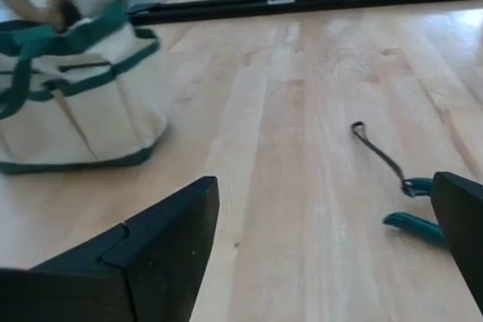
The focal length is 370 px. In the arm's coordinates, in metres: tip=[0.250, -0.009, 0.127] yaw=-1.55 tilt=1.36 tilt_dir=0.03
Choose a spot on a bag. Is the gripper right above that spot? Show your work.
Bag: pixel (52, 95)
Spot straight below the gripper: below the image
Offset right in the image: about -0.192 m
Offset up in the image: about 0.160 m
Image right, in the arm's axes = (cos(yaw), sin(yaw)) = (cos(-1.55), sin(-1.55)) = (0.021, -1.000)
Image up, in the arm's axes = (-sin(yaw), cos(yaw)) = (1.000, 0.021)
Move = offset right * image right + offset up * image up = -0.192 * (0.021, -1.000) + 0.160 * (1.000, 0.021) = (0.156, 0.195) m
Goal = tip + move = (0.250, -0.009) + (0.156, 0.195) = (0.406, 0.186) m
Distance to move = sqrt(0.156^2 + 0.195^2) = 0.250 m
Lined up (within 0.02 m)? 0.250 >= 0.02, so no
